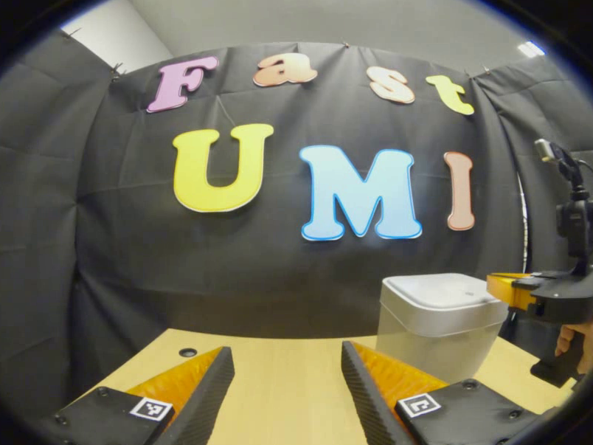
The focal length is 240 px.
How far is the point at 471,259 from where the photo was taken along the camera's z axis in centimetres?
73.2

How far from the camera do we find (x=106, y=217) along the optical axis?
71.6 centimetres

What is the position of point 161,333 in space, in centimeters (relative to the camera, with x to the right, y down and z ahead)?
(-47.4, 43.6, 64.5)

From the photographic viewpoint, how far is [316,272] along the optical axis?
717 mm

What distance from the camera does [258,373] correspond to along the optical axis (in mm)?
491

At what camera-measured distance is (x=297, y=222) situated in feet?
2.39

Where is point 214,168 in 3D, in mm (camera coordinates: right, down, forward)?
(-267, -209, 737)

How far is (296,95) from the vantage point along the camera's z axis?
0.77 metres

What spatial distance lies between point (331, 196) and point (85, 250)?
102.5 cm

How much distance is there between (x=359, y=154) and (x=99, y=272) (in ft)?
3.68

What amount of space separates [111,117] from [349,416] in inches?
58.73

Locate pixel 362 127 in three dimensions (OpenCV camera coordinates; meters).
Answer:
(0.236, -0.388, 0.759)

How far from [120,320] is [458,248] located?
1.38 metres

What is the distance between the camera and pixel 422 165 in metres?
0.75

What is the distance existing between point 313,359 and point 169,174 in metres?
0.83

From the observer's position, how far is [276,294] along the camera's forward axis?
0.71 metres

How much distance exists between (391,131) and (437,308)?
2.373ft

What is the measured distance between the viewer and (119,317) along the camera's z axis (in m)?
0.69
